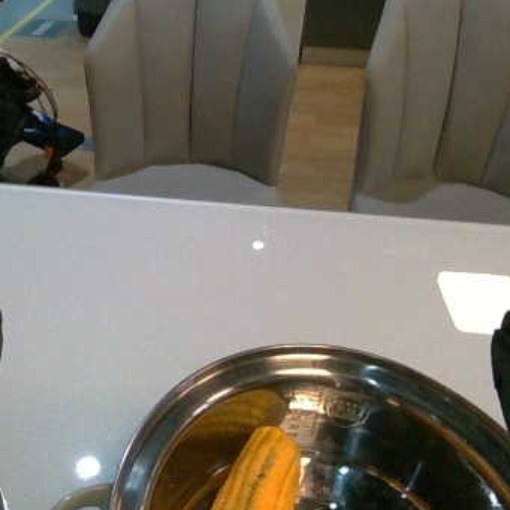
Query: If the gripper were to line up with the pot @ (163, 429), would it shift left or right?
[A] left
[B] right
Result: [A] left
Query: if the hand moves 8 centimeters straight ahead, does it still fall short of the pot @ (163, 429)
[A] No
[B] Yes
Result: [B] Yes
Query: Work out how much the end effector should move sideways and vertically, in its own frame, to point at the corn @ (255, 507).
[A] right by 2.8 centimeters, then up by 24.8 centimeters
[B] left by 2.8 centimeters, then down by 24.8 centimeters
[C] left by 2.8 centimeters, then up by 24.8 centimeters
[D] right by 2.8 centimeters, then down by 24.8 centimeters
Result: [D] right by 2.8 centimeters, then down by 24.8 centimeters
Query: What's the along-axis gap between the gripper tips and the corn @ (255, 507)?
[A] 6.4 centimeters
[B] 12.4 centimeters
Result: [B] 12.4 centimeters
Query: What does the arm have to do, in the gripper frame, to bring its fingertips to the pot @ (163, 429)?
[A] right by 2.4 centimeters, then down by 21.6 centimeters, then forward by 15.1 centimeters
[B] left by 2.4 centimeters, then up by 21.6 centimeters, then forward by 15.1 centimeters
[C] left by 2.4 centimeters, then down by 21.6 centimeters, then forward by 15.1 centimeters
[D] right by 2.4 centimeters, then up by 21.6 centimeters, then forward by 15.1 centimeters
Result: [C] left by 2.4 centimeters, then down by 21.6 centimeters, then forward by 15.1 centimeters
